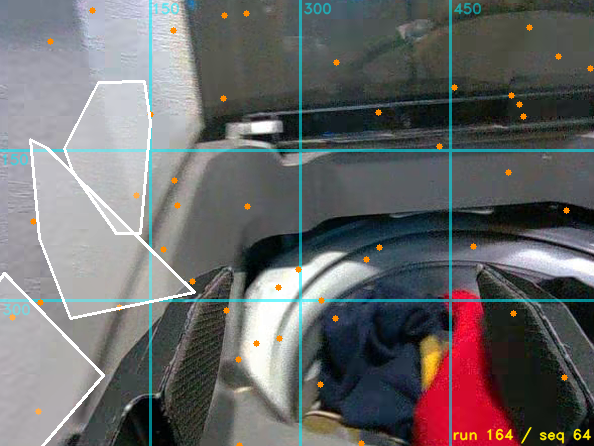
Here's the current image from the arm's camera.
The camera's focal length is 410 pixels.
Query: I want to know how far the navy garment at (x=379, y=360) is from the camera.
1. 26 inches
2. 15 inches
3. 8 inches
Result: 2. 15 inches
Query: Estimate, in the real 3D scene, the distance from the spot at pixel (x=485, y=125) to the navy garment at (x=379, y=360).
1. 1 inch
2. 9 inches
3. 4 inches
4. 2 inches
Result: 2. 9 inches
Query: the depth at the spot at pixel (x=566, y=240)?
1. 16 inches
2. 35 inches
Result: 1. 16 inches
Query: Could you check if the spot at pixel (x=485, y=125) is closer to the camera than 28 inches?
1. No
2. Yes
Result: 2. Yes
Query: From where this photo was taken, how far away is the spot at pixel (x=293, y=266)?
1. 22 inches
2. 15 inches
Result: 2. 15 inches
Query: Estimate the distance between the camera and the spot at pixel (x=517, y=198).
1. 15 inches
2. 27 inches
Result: 1. 15 inches
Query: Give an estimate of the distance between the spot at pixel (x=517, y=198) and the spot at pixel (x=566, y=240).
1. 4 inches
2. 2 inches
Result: 1. 4 inches
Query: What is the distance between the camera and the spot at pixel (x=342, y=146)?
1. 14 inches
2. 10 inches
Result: 1. 14 inches
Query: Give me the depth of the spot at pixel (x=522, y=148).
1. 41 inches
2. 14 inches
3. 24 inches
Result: 2. 14 inches
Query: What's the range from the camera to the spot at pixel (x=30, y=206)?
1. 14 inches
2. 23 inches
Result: 1. 14 inches
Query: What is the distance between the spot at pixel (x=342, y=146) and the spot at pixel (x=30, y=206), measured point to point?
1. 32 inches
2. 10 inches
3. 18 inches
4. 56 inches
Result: 2. 10 inches
